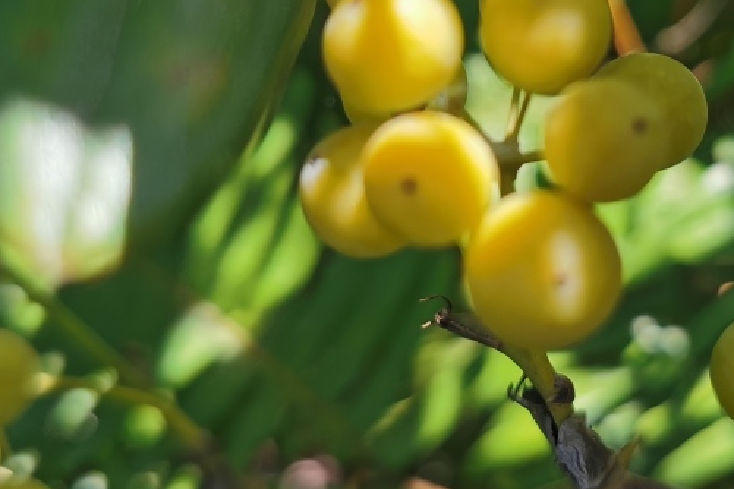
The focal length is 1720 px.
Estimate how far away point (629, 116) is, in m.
0.094
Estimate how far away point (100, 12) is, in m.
0.087
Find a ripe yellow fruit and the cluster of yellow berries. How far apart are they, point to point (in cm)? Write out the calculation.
Ripe yellow fruit: pixel (542, 270), depth ≈ 9.1 cm
Cluster of yellow berries: pixel (476, 173), depth ≈ 9.5 cm
Gap in the image plane ≈ 0.6 cm
Depth gap = 9.5 - 9.1 = 0.4 cm
Distance = sqrt(gap in the image plane^2 + depth gap^2) = sqrt(0.6^2 + 0.4^2) = 0.7 cm
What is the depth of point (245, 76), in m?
0.086
